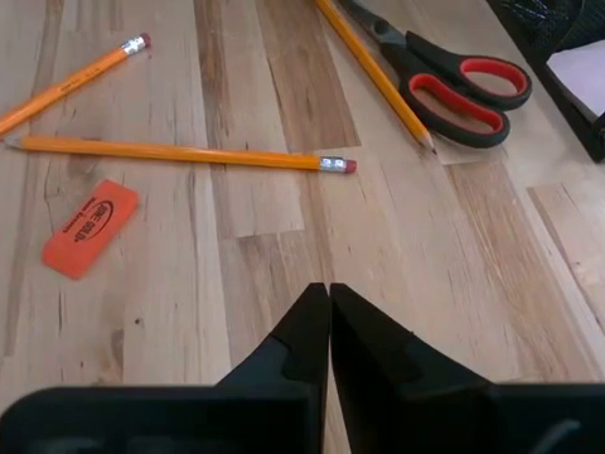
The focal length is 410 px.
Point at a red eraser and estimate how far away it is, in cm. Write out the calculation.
Location: (77, 244)
Opposite edges: (56, 269), (124, 186)
Span in the image = sqrt((124 - 56)^2 + (269 - 186)^2) = 107 px
Actual span: about 5.0 cm
Distance from the camera = focal length * actual span / span in the image = 410 * 5.0 / 107 = 19.2 cm
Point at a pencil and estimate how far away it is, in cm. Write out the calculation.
Location: (32, 143)
Opposite edges: (4, 141), (356, 165)
Span in the image = sqrt((356 - 4)^2 + (165 - 141)^2) = 353 px
Actual span: about 18.8 cm
Distance from the camera = focal length * actual span / span in the image = 410 * 18.8 / 353 = 21.8 cm
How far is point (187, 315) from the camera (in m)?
0.180
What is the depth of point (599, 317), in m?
0.197
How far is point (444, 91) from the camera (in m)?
0.252
